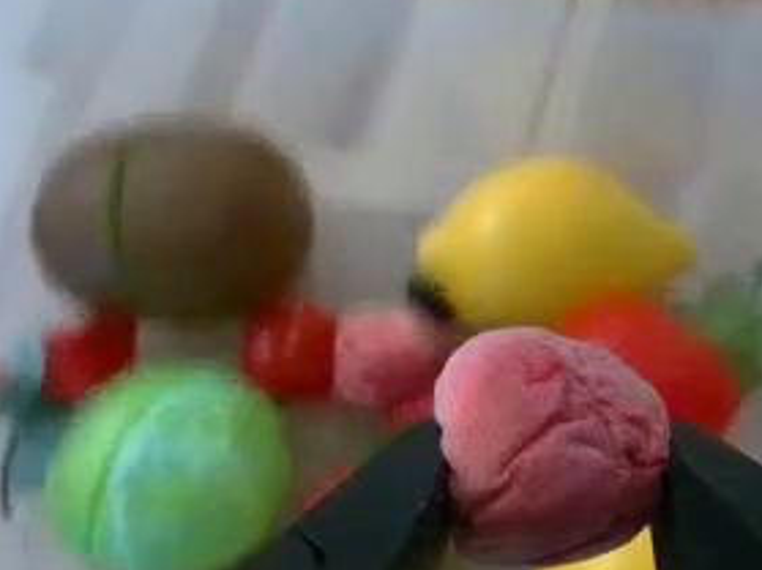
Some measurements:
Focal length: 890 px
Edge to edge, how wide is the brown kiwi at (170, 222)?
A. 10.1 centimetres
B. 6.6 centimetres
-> B. 6.6 centimetres
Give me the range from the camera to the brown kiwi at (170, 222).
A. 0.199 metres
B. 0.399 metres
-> A. 0.199 metres
